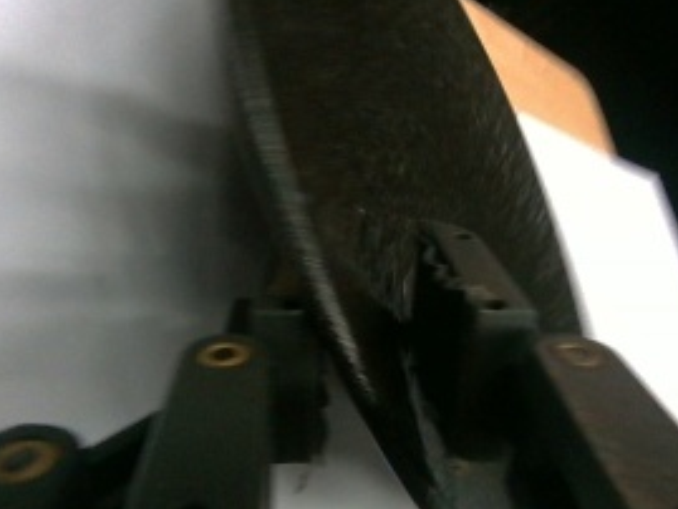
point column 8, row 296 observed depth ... 3.8 in
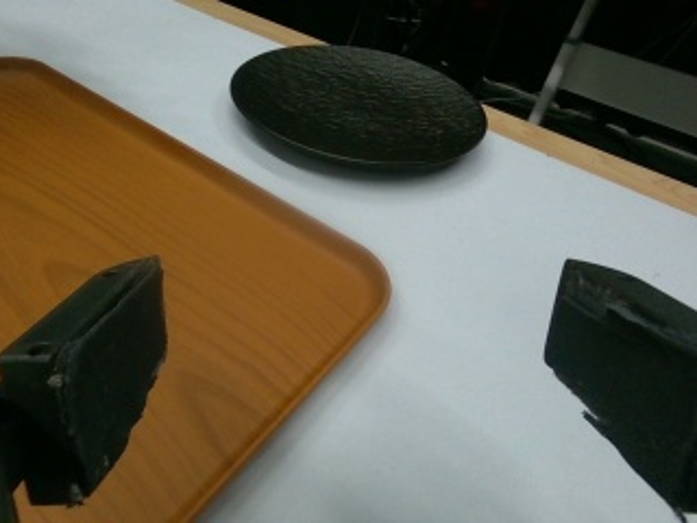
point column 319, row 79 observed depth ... 16.8 in
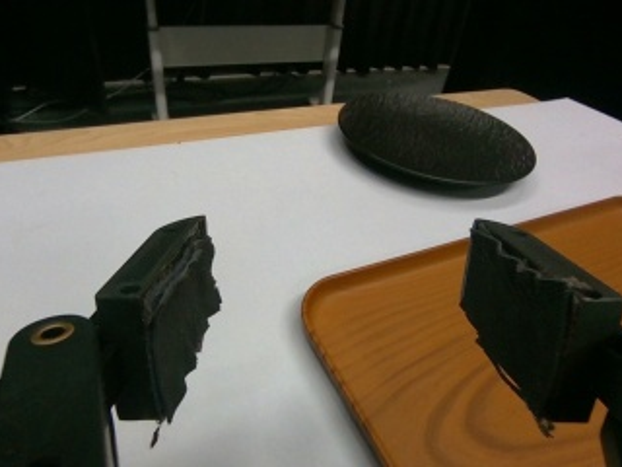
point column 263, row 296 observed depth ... 10.9 in
